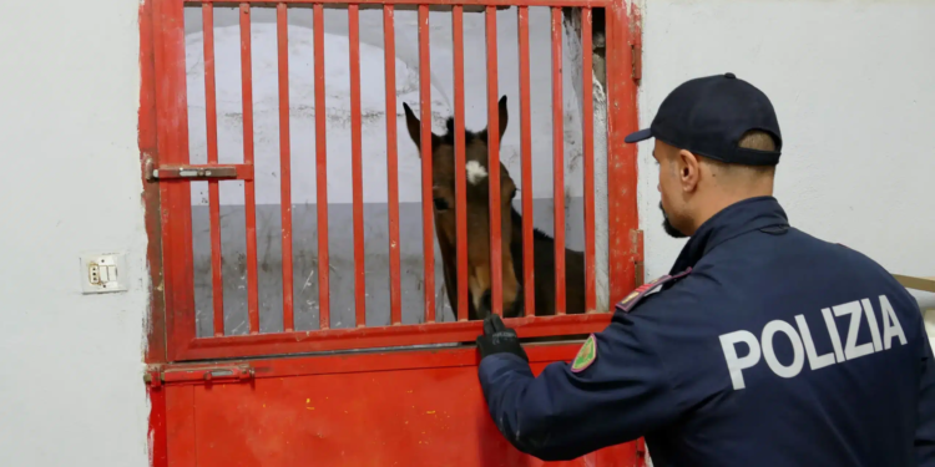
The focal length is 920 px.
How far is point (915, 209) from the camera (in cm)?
219.9
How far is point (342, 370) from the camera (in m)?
1.977
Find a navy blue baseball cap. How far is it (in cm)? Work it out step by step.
Position in the image: (716, 120)
Endpoints: (628, 135), (778, 125)
Size in pixels = √((778 − 628)² + (135 − 125)²) = 150 px
Actual size ≈ 24.6 cm
Depth = focal length × actual size ÷ size in pixels = 920 × 24.6 ÷ 150 = 150.9 cm
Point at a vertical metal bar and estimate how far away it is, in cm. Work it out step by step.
Position in the image: (393, 162)
Endpoints: (388, 5), (395, 321)
Size in pixels = √((395 − 388)² + (321 − 5)²) = 316 px
Actual size ≈ 68.0 cm
Depth = focal length × actual size ÷ size in pixels = 920 × 68.0 ÷ 316 = 198.0 cm
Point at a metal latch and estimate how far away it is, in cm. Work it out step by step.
Position in the image: (201, 375)
Endpoints: (143, 377), (252, 372)
Size in pixels = √((252 − 143)² + (377 − 372)²) = 109 px
Actual size ≈ 22.8 cm
Depth = focal length × actual size ÷ size in pixels = 920 × 22.8 ÷ 109 = 192.4 cm
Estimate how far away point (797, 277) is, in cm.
143.9
